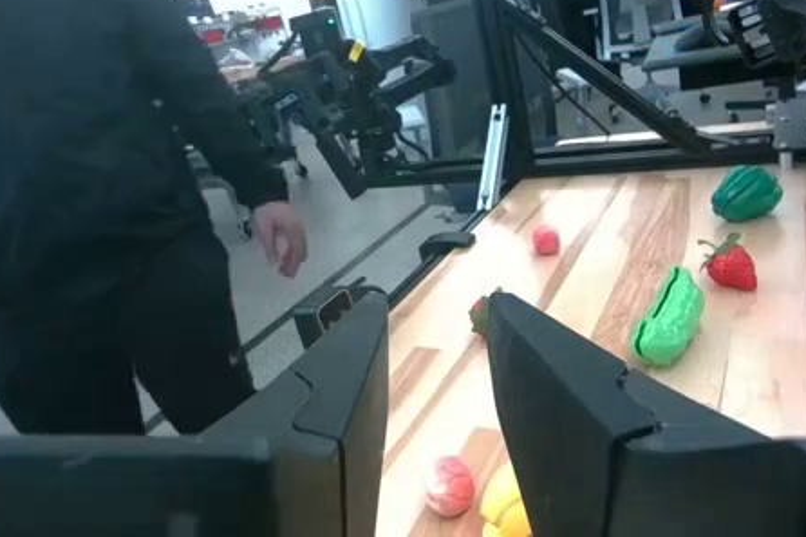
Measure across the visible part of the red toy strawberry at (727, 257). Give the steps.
True size ≈ 3.6 cm
Opposite edges: (725, 240), (732, 287)
Apparent size = √((732 − 725)² + (287 − 240)²) = 48 px
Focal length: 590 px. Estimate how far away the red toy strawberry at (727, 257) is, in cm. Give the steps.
Distance from the camera = focal length × true size / apparent size = 590 × 3.6 / 48 = 44.2 cm
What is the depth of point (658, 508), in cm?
5.2
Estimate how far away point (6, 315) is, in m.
0.682
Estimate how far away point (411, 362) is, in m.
0.459
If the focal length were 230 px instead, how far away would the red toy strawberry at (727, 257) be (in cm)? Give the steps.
Distance from the camera = focal length × true size / apparent size = 230 × 3.6 / 48 = 17.2 cm
